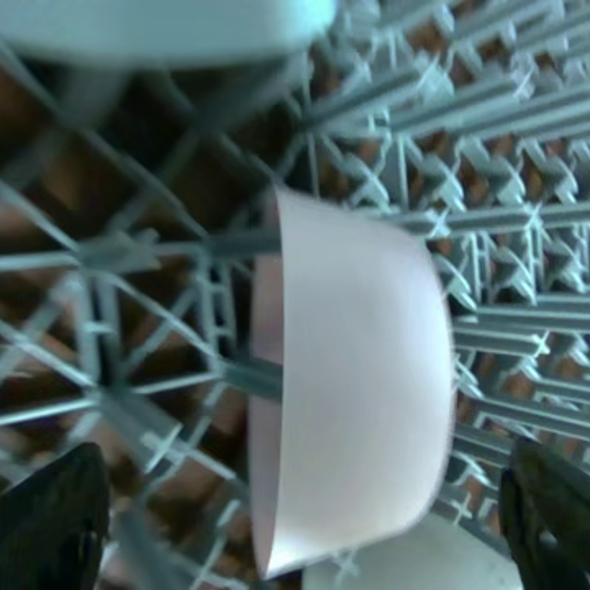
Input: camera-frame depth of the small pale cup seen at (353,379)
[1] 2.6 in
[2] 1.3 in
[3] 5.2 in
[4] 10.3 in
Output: 3
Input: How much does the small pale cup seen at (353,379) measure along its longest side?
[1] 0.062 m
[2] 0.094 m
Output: 2
